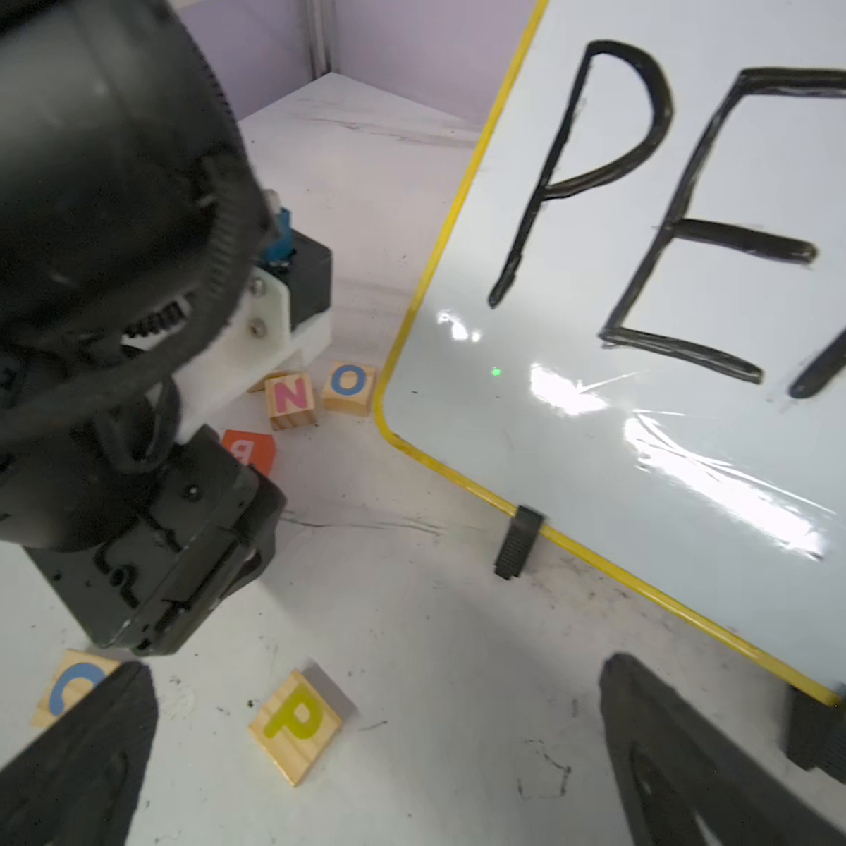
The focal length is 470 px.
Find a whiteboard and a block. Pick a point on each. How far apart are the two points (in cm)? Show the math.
Whiteboard: at (800, 515), depth ≈ 19.9 cm
Block: at (297, 724), depth ≈ 20.4 cm
Difference across the image ≈ 22.8 cm
Depth difference = 20.4 − 19.9 = 0.5 cm
Straight-line distance = √(difference across the image² + depth difference²) = √(22.8² + 0.5²) = 22.8 cm
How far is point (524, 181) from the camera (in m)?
0.250
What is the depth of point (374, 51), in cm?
59.5
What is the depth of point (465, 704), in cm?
22.0
